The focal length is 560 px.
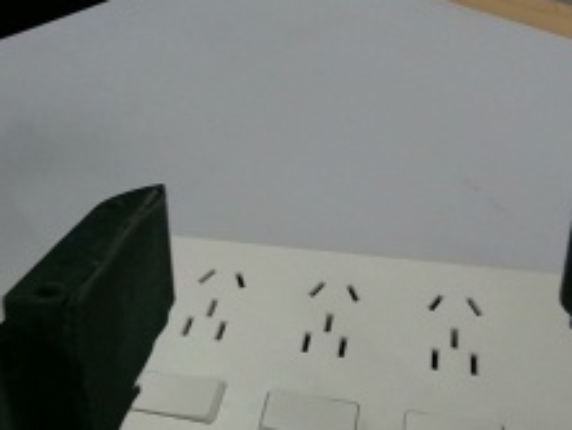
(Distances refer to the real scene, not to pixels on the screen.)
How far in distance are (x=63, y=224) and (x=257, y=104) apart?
0.443 ft

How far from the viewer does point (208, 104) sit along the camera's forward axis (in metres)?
0.358

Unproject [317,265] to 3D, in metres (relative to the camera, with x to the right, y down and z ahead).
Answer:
(0.012, 0.020, 0.222)

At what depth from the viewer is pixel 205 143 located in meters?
0.328

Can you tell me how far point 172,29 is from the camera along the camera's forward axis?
0.442 meters

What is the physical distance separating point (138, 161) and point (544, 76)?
0.257m

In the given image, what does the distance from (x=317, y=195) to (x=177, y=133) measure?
0.340 ft

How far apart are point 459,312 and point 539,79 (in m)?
0.213

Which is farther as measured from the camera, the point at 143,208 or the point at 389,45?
the point at 389,45

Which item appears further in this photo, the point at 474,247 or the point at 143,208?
the point at 474,247

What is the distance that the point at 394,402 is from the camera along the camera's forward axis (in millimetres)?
178

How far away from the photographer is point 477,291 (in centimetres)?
20.4

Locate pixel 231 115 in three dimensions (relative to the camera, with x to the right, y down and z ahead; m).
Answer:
(-0.033, -0.062, 0.348)

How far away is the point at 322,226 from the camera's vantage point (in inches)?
10.65

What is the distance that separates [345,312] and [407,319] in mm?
22

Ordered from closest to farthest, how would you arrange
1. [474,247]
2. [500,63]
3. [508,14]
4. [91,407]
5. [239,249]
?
[91,407] → [239,249] → [474,247] → [500,63] → [508,14]

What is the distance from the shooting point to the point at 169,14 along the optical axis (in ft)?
1.523

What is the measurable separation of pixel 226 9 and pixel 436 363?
1.207 ft

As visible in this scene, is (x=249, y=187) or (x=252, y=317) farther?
(x=249, y=187)

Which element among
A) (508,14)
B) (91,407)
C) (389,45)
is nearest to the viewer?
(91,407)

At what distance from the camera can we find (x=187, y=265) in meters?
0.228

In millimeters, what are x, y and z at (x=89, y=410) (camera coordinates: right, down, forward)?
(-24, 24, 72)

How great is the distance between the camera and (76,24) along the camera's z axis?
0.464 metres
